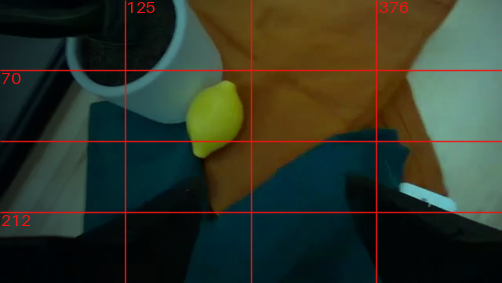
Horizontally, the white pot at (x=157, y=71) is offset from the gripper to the left.
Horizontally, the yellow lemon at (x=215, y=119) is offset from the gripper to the left.
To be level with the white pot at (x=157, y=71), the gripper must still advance 7.4 centimetres.
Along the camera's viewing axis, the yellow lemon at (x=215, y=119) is 19.3 centimetres out.
